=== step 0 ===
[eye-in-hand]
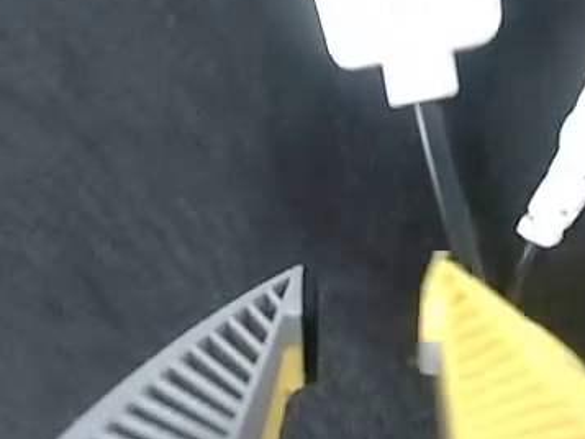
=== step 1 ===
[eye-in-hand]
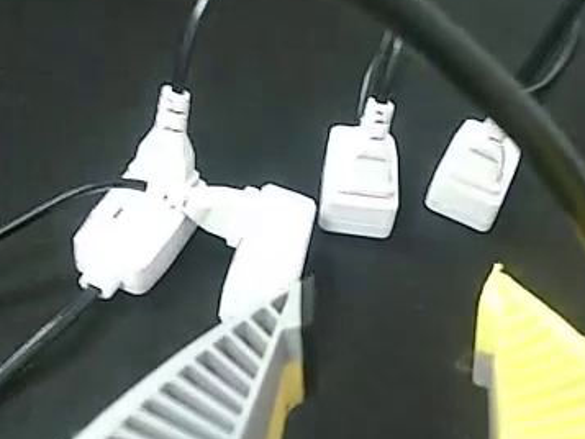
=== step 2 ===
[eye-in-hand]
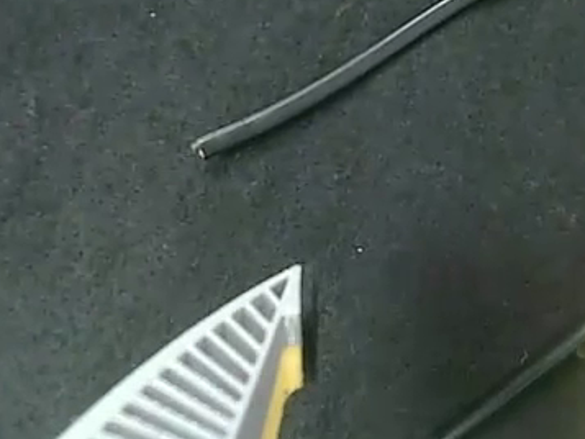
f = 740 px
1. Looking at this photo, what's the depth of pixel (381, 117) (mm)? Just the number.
175
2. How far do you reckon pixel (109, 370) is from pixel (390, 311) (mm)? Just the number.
65
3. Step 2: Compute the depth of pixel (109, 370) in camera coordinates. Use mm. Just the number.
174
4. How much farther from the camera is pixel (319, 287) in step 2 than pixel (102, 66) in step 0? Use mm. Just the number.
38
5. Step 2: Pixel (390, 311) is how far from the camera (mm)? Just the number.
175
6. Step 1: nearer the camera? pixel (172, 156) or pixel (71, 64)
pixel (172, 156)
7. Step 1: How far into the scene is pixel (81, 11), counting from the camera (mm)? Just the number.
377
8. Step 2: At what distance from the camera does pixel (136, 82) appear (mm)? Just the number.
175
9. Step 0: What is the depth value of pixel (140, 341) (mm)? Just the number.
143
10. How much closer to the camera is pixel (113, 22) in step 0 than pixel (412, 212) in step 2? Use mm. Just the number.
40
